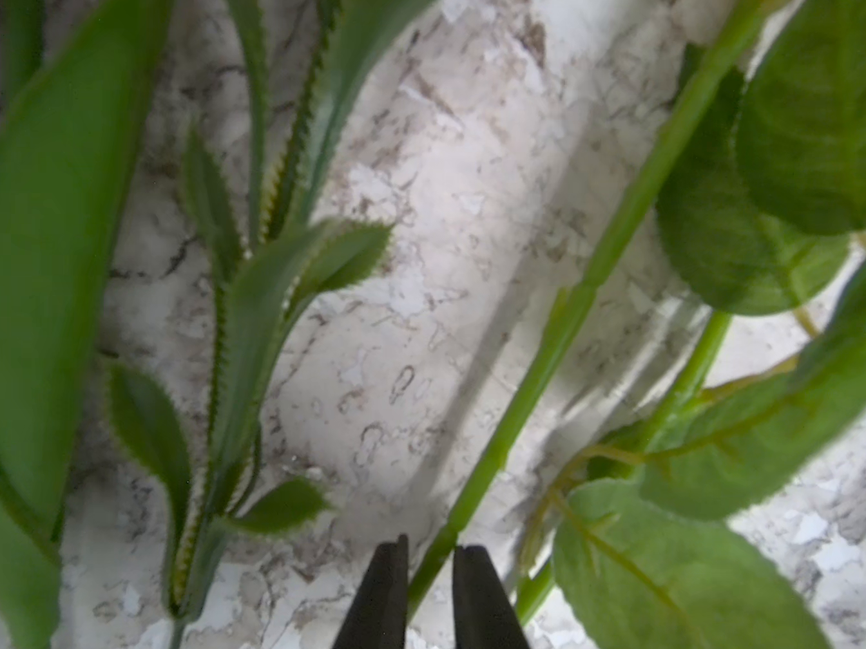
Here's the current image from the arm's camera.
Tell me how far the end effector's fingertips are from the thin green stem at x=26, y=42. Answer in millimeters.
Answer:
121 millimeters
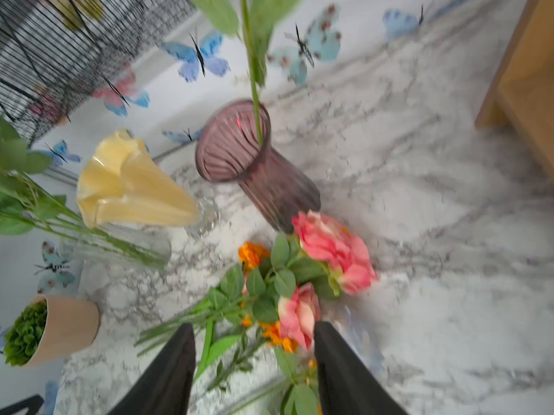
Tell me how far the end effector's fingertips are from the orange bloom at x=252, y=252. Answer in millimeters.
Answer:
296 millimeters
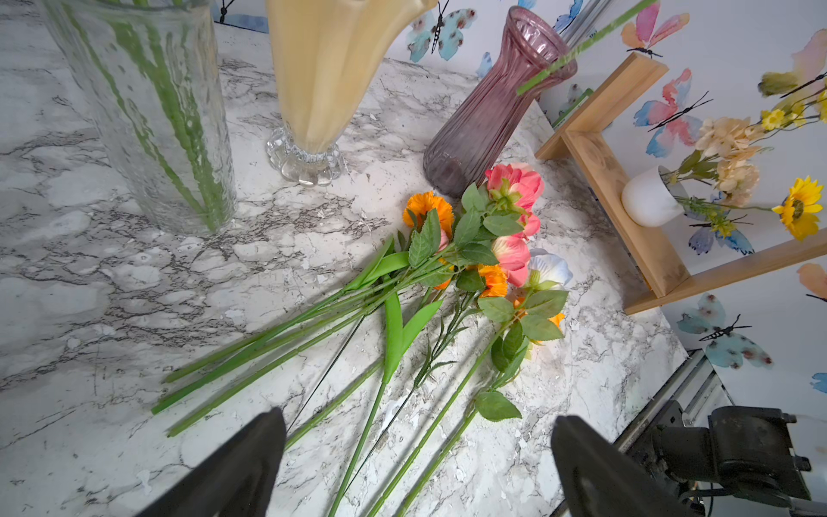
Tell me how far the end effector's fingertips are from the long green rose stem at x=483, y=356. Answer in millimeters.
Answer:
285 millimeters
